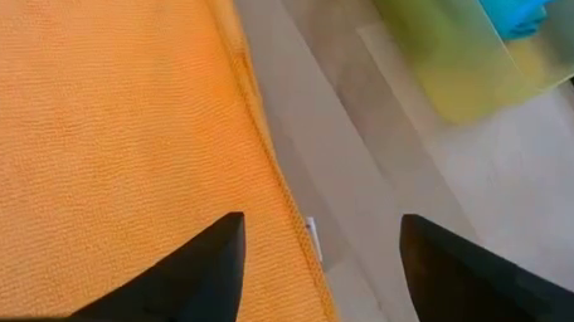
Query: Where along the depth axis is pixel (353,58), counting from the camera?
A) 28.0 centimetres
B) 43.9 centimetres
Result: A) 28.0 centimetres
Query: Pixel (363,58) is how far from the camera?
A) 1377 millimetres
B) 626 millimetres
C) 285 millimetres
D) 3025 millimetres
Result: C) 285 millimetres
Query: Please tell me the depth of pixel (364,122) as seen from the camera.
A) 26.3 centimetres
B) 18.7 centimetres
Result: A) 26.3 centimetres
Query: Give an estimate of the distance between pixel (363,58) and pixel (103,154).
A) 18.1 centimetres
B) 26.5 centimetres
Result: A) 18.1 centimetres
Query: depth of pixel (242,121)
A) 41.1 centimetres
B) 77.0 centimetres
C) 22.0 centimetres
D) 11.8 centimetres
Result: C) 22.0 centimetres
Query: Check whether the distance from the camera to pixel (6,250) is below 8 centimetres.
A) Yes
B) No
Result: B) No
